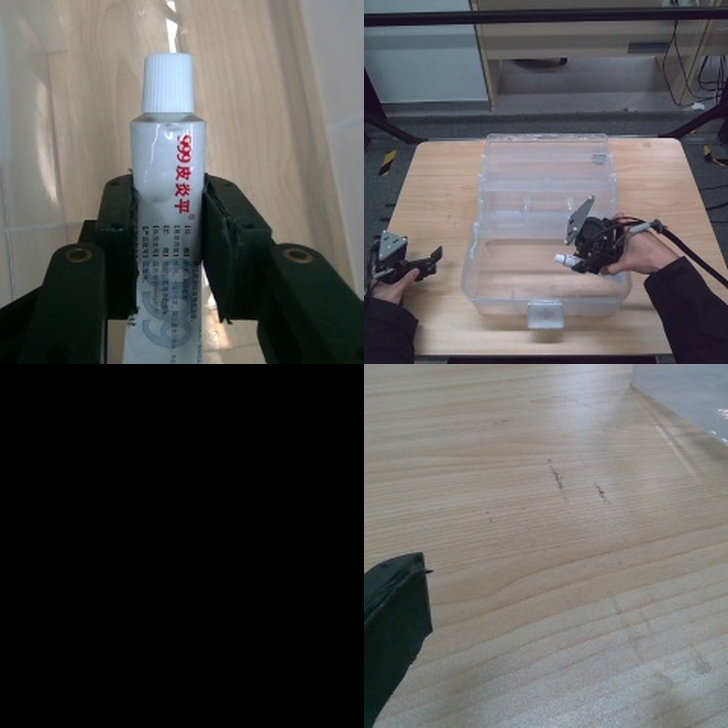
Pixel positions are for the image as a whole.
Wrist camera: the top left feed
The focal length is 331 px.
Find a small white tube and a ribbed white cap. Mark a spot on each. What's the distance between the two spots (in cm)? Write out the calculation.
Small white tube: pixel (166, 197), depth ~ 9.1 cm
Ribbed white cap: pixel (167, 82), depth ~ 9.4 cm
Gap across the image ~ 3.3 cm
Depth gap = 9.4 - 9.1 = 0.3 cm
Straight-line distance = sqrt(gap across the image**2 + depth gap**2) = sqrt(3.3**2 + 0.3**2) = 3.3 cm
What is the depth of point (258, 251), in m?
0.073
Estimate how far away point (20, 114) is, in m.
0.222
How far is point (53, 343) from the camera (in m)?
0.049
